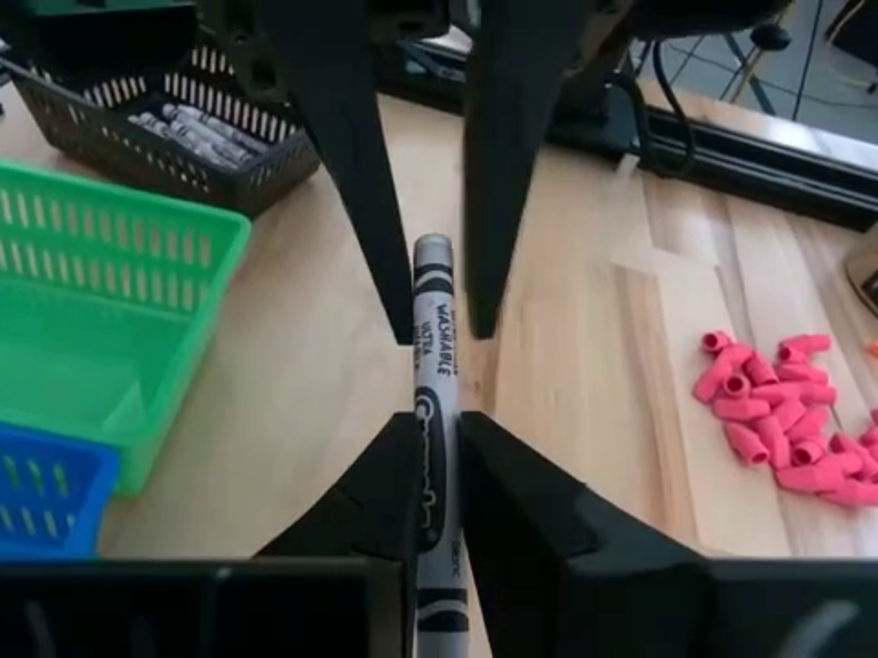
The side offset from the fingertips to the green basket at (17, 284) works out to 17.9cm to the left.
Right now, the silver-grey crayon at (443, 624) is 3.2cm from the gripper tips.
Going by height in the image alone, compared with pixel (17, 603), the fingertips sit higher.
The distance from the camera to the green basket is 26.4cm.
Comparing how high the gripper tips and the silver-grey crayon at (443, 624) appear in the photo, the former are higher.
